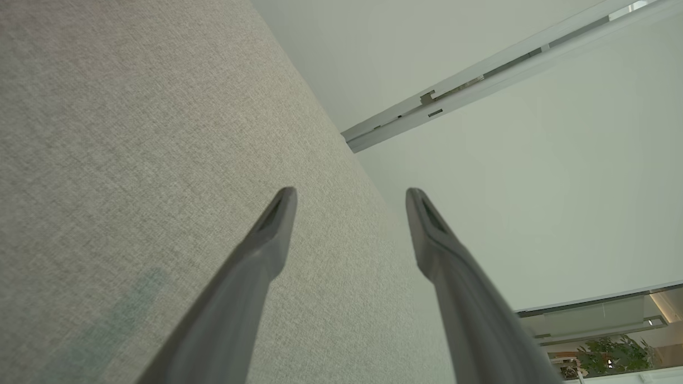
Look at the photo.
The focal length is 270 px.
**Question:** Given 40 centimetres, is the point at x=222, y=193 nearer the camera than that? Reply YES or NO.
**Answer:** YES

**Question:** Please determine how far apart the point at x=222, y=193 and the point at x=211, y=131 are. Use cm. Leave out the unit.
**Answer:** 4.8

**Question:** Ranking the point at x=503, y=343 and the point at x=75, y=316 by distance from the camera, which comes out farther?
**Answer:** point at x=75, y=316

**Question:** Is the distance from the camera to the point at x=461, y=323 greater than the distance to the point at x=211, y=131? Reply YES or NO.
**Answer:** NO

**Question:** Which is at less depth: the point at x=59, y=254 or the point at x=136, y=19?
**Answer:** point at x=59, y=254

